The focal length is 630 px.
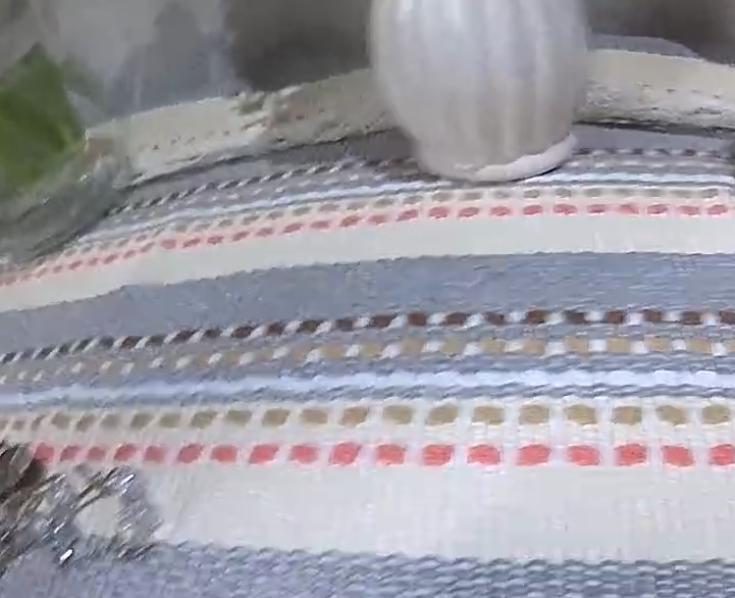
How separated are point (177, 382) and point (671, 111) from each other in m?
0.264

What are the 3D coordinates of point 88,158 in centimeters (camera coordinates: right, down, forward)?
(-16.5, -9.2, 34.8)

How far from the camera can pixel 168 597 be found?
0.471 ft

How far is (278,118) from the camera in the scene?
365 millimetres

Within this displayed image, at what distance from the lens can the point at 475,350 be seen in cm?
19.1

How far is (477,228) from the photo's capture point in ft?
0.807

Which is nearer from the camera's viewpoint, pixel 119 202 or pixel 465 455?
pixel 465 455

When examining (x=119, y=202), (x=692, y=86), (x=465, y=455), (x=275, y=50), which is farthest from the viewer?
(x=275, y=50)

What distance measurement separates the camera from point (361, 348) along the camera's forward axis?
20.2 cm

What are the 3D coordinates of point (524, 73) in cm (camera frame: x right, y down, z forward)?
(5.9, -9.1, 23.2)

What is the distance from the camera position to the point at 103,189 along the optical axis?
1.163 ft

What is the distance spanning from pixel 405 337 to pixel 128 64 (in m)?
0.375

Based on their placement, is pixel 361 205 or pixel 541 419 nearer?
pixel 541 419

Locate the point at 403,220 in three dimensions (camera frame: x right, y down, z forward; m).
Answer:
(0.014, -0.033, 0.261)

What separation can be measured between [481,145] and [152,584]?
20.7cm

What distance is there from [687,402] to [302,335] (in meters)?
0.126

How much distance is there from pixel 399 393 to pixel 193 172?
0.239 meters

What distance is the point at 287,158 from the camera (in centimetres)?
34.3

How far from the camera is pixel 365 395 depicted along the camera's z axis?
0.185 m

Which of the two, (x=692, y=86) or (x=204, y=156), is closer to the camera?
(x=692, y=86)

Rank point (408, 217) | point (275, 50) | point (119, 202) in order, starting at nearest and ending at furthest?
1. point (408, 217)
2. point (119, 202)
3. point (275, 50)

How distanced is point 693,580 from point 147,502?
0.150 meters

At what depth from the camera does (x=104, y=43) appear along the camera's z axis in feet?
1.435
